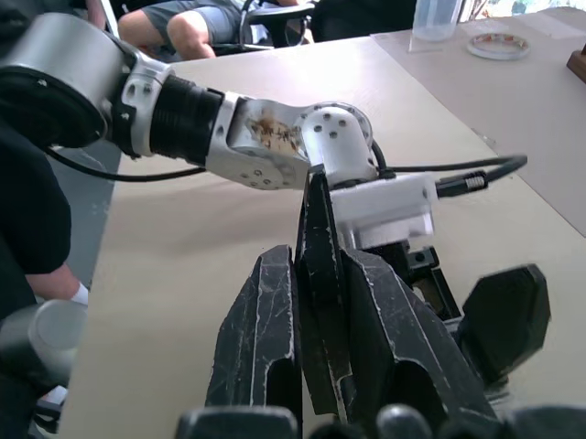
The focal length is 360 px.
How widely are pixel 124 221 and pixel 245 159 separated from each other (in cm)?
14.3

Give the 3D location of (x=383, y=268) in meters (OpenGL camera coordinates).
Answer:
(0.020, -0.012, -0.079)

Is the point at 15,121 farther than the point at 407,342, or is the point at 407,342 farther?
the point at 15,121

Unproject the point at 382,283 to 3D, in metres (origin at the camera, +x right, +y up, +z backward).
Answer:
(0.018, -0.014, -0.074)

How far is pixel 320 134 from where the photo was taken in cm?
24.2

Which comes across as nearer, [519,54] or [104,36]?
[104,36]

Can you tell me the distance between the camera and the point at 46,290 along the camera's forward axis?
863 mm

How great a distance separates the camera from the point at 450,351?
0.060 meters

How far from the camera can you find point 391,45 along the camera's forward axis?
1.984ft

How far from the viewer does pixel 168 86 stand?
0.798 feet

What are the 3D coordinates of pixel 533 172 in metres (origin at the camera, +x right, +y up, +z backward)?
(0.238, 0.043, -0.352)

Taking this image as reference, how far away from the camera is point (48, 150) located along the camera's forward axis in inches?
10.06

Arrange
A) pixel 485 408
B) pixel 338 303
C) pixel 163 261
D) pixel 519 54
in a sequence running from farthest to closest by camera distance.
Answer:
pixel 519 54
pixel 163 261
pixel 338 303
pixel 485 408

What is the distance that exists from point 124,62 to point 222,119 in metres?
0.076

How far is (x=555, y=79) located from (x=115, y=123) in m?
0.565

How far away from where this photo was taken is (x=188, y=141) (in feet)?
0.817

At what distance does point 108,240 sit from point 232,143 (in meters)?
0.148

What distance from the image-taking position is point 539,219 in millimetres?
307

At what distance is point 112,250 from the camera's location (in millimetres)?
297

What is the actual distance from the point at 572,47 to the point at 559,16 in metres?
0.158

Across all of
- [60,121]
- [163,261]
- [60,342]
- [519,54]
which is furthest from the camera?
[519,54]

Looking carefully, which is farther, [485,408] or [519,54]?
[519,54]

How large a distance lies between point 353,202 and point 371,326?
0.395 ft
